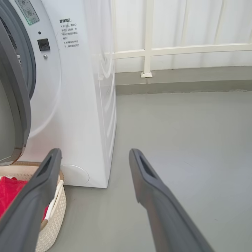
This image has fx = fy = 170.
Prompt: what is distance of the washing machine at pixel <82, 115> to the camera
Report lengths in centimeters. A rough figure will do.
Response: 40 centimeters

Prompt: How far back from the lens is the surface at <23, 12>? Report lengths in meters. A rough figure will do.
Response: 0.30 meters

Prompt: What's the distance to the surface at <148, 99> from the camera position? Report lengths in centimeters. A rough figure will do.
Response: 118 centimeters

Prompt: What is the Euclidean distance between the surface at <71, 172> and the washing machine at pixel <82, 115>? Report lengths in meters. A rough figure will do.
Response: 0.22 meters

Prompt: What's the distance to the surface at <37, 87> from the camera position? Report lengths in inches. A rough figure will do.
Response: 15 inches

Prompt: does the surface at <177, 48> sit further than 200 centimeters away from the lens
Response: No

